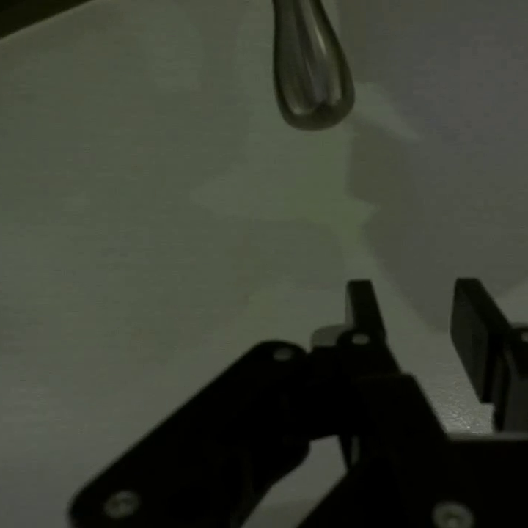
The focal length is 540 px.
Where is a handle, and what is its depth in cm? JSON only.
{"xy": [313, 81], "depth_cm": 17.8}
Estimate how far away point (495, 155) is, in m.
0.302
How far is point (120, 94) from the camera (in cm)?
33.7
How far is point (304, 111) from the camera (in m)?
0.179
